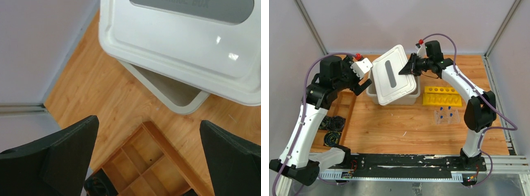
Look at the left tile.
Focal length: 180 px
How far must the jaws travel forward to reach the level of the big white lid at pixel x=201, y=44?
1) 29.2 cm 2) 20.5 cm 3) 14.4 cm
3
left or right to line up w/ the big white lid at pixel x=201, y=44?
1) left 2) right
2
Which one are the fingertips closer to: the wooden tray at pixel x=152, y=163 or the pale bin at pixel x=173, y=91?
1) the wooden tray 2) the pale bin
2
